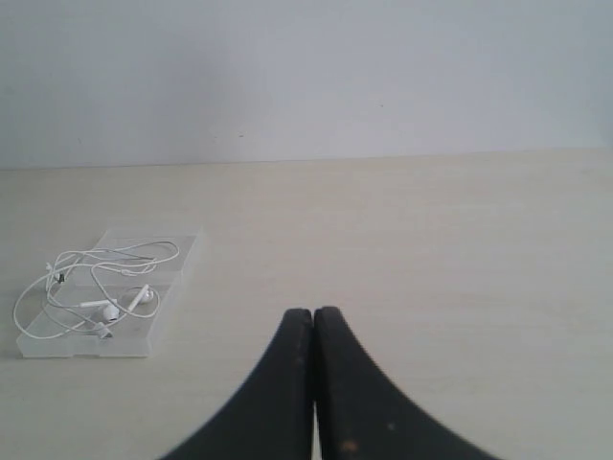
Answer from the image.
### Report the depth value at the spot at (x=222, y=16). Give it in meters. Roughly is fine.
About 0.60 meters.

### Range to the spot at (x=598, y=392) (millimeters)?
About 333 millimeters.

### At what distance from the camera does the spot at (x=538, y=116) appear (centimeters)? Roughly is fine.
About 66 centimeters.

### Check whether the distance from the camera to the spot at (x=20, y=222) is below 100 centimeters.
Yes.

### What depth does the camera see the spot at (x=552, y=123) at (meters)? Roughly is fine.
About 0.67 meters.

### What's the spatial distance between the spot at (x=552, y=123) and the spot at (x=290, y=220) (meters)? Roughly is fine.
About 0.40 meters.

